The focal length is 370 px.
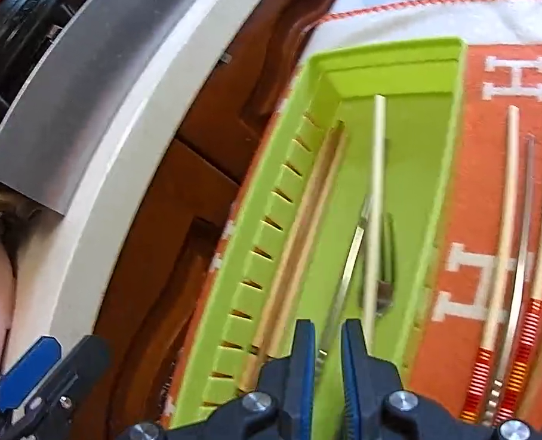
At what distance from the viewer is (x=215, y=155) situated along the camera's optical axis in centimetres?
35.3

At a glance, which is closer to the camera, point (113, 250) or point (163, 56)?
point (113, 250)

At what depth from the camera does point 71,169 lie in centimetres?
27.9

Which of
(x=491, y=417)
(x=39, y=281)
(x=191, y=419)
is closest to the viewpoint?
(x=491, y=417)

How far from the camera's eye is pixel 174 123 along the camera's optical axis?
0.290 meters

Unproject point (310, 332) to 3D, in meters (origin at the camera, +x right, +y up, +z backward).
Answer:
(0.012, -0.036, -0.111)

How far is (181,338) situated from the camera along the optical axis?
351mm

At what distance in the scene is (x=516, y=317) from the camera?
0.143 meters

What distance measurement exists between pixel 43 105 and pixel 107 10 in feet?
0.342

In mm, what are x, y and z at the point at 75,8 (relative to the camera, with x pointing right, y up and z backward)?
(-262, 270, -365)

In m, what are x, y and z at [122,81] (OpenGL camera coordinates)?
(-0.140, 0.127, -0.301)

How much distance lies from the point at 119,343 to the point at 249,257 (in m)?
0.170

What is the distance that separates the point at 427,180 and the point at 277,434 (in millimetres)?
178

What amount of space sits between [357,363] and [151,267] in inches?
10.26

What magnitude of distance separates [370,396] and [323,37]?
1.120 ft

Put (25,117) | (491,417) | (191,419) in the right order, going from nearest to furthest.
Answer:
1. (491,417)
2. (191,419)
3. (25,117)

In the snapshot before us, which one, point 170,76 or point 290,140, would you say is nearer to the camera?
point 290,140

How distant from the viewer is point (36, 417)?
0.098 meters

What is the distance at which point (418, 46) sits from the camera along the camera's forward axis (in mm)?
200

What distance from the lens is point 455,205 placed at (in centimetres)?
18.9

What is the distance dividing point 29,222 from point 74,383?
0.325m

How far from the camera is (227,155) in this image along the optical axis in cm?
36.5
